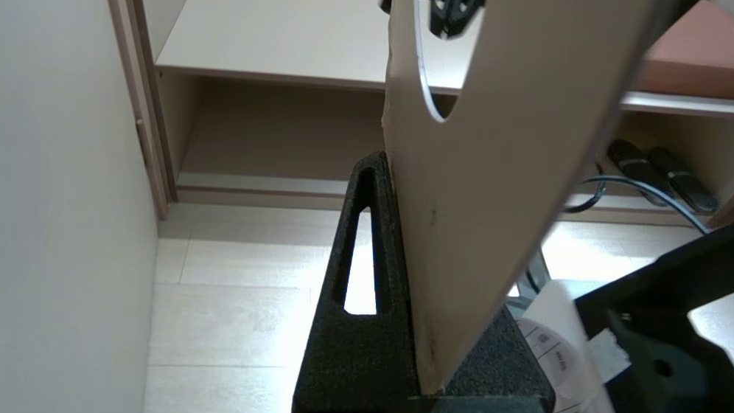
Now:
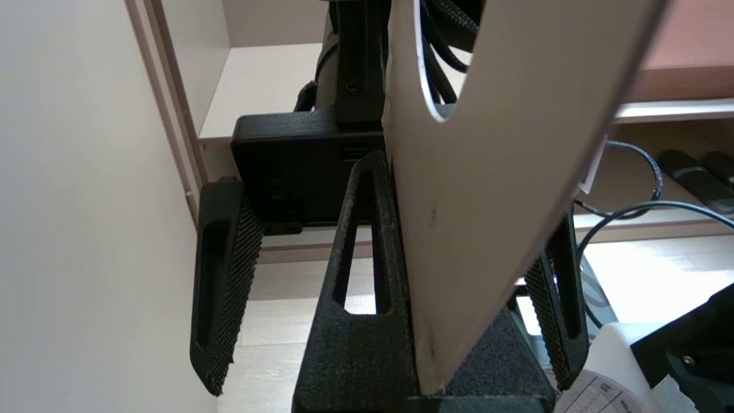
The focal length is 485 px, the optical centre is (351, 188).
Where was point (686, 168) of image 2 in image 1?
[632, 159]
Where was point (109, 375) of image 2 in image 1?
[37, 295]
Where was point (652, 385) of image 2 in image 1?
[589, 337]
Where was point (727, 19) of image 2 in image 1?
[692, 19]
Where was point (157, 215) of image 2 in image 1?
[103, 139]
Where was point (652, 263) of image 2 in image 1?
[587, 244]
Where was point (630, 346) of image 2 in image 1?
[573, 301]
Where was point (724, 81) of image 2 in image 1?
[680, 78]
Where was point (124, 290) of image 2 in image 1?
[60, 212]
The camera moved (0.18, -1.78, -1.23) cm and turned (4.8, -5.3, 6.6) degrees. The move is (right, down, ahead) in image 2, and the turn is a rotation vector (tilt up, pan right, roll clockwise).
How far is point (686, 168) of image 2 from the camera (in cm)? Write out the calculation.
Match in image 1: (632, 159)
Lens distortion: small
Corrected for the turn = (632, 159) rotated by (-4.8, 5.3, -6.6) degrees = (691, 163)
Disparity in x = 691 - 686 = 5 px, too small to triangulate
Depth by eye: about 144.9 cm
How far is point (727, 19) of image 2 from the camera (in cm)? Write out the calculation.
Match in image 1: (692, 19)
Lens distortion: small
Corrected for the turn = (692, 19) rotated by (-4.8, 5.3, -6.6) degrees = (731, 11)
Disparity in y = 11 - 19 = -8 px, too small to triangulate
Depth by eye: about 129.0 cm
